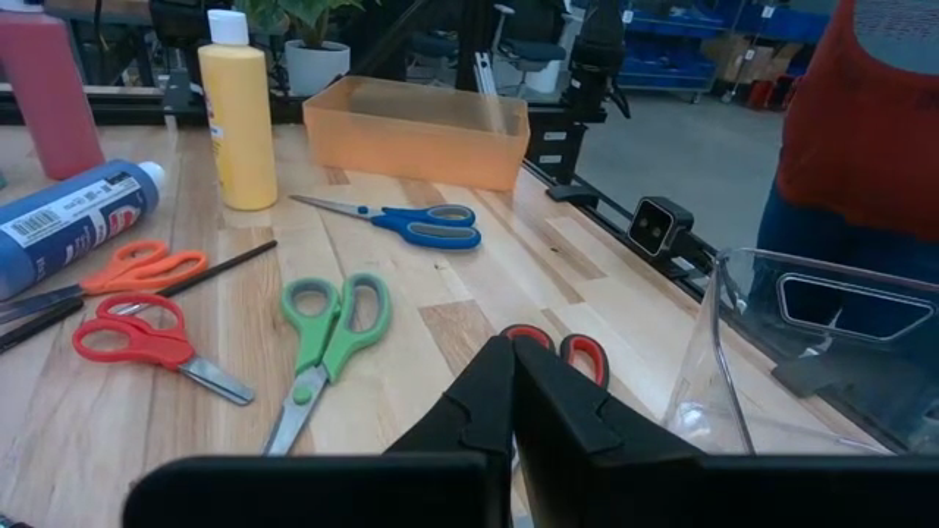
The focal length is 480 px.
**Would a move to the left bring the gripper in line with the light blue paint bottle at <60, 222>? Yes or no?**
yes

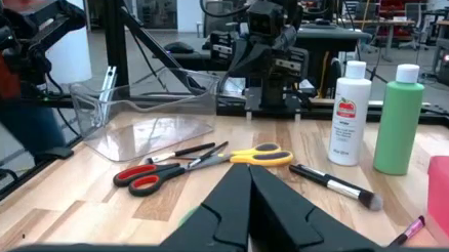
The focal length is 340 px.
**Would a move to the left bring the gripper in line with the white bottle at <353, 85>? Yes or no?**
no

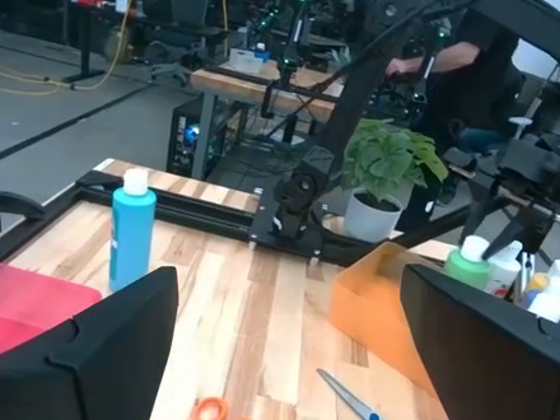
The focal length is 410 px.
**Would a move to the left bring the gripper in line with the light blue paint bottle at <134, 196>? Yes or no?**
yes

